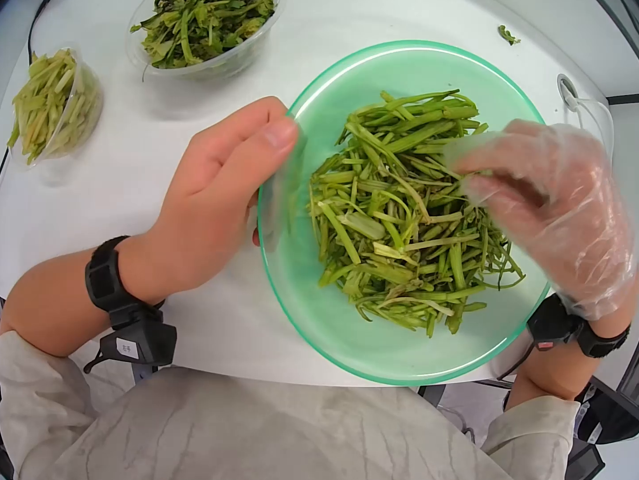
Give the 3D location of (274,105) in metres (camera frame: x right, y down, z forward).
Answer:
(-0.026, -0.074, 0.137)

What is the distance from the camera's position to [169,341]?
0.164 metres

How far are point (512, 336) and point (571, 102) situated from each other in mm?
325

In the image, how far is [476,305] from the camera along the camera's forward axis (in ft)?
0.667

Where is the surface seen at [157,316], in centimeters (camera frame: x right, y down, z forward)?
(-12.4, 5.5, 17.5)

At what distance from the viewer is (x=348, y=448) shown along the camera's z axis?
0.662 ft

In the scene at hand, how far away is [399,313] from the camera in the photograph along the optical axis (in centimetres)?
20.3

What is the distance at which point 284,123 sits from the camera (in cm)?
12.0

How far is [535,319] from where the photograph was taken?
14.2 cm

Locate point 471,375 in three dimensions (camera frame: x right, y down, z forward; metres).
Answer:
(0.192, 0.170, 0.276)

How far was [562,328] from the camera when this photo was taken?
12.7 centimetres

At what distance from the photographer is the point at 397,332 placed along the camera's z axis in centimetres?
19.7

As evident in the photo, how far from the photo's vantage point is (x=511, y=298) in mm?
195
